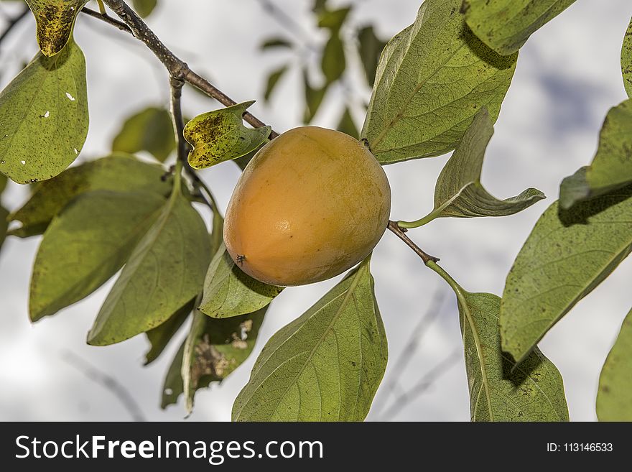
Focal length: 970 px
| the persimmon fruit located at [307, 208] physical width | 6.7 cm. |
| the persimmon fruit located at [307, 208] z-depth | 36.7 cm. |
